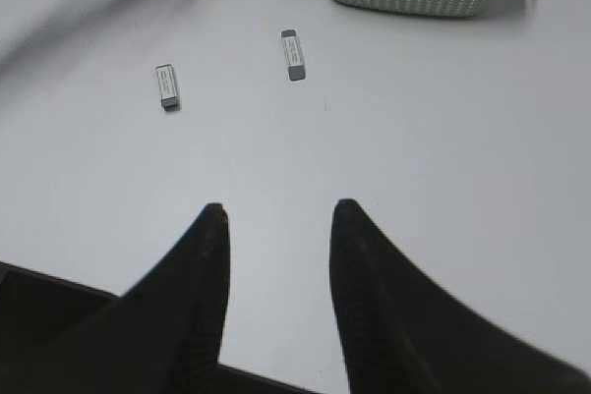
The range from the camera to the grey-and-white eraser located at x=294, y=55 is 45.7 cm.
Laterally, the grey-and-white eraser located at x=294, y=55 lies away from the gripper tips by 1.9 cm to the right.
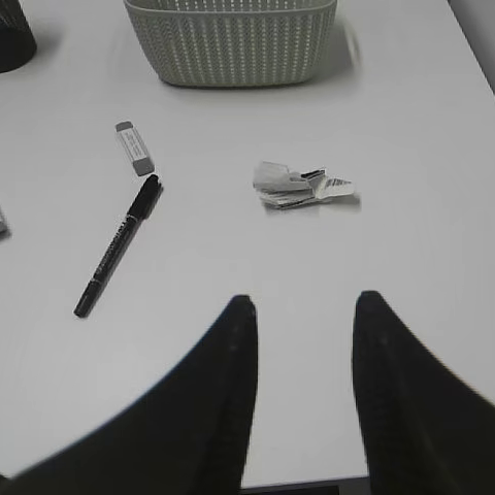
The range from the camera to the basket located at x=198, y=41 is 45.8 cm.
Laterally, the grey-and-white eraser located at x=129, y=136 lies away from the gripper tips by 15.2 cm to the left.
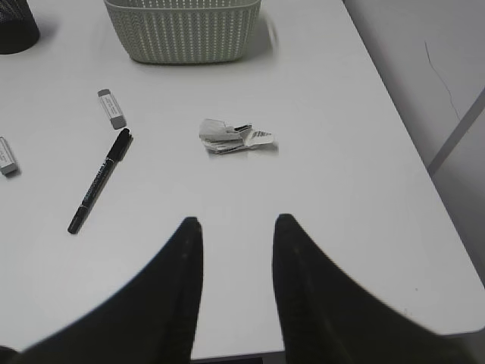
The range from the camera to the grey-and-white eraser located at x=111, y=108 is 44.1 cm.
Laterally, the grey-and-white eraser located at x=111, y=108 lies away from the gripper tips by 14.5 cm to the left.
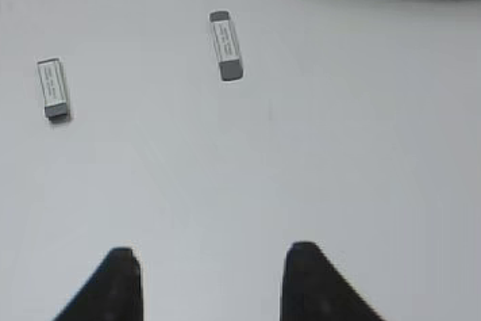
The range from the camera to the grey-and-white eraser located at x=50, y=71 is 45.2 cm.
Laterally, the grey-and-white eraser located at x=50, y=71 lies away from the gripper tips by 10.5 cm to the left.
